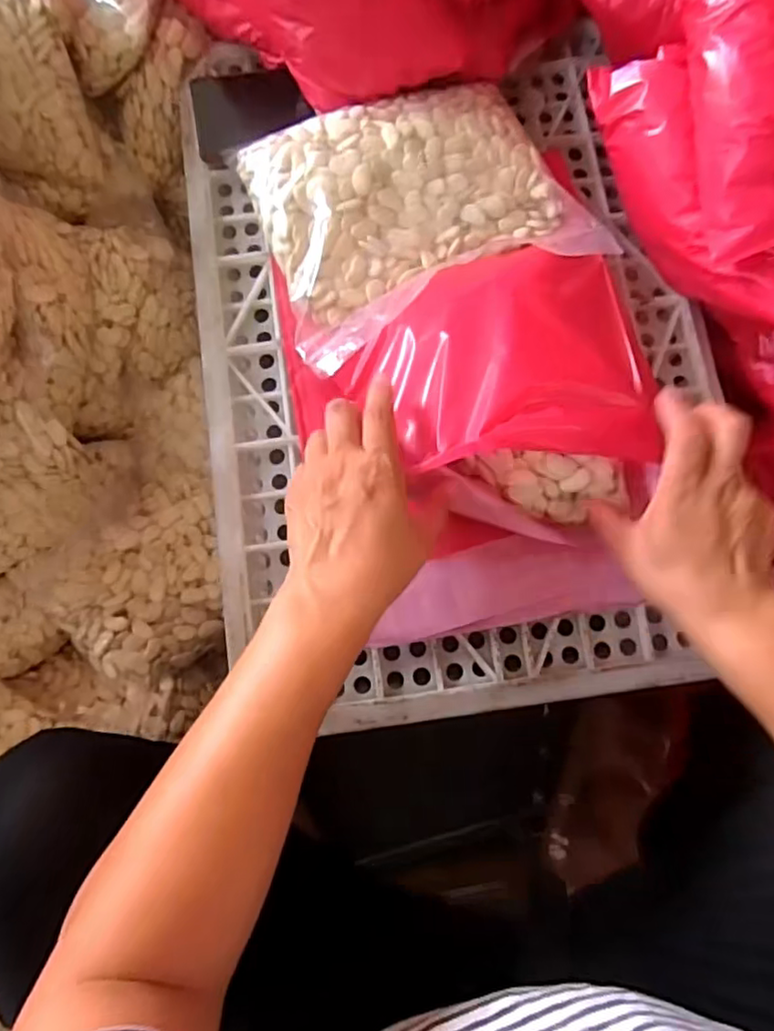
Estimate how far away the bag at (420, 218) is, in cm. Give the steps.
Edges: (300, 355), (604, 224)
Actual size ≈ 25.3 cm
Size in the image = √((604 - 300)² + (355 - 224)²) = 331 px
Focal length ≈ 630 px
Depth = focal length · actual size / size in the image = 630 · 25.3 / 331 = 48.2 cm
